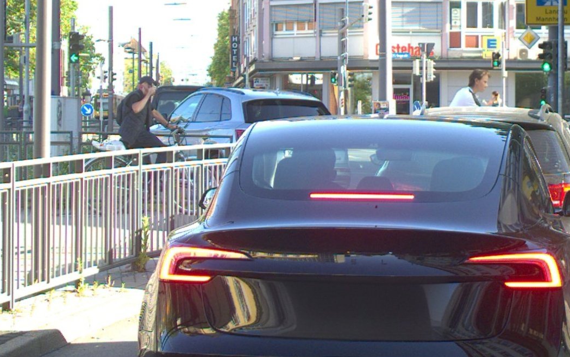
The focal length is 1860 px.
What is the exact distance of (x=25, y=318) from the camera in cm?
1167

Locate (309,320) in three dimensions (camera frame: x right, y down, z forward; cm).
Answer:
(9, 52, 690)

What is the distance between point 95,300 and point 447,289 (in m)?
6.41

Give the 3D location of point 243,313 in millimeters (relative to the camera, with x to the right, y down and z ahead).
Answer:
(-156, 496, 6930)

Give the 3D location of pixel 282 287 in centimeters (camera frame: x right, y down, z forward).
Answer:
(-1, 40, 692)

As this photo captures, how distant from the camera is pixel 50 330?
1126 centimetres

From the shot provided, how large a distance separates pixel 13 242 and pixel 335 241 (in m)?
5.01

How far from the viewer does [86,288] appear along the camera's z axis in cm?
1356

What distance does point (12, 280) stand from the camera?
11496 millimetres

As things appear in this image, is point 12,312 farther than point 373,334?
Yes

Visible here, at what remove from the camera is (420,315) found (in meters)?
6.83

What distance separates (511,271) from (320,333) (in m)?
0.74

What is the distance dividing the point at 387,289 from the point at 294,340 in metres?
0.39

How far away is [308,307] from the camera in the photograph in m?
6.92

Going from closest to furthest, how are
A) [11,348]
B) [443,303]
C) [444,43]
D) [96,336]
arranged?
[443,303] → [11,348] → [96,336] → [444,43]

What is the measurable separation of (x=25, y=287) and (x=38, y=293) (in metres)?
0.35

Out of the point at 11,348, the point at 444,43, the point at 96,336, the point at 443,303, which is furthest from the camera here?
the point at 444,43

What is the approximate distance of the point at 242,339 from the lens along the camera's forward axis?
6.93 metres

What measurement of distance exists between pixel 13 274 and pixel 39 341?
33.8 inches

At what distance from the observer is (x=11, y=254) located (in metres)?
11.5

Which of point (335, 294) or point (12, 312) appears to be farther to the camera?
point (12, 312)

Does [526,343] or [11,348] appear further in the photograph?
[11,348]

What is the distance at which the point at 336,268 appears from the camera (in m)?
6.84
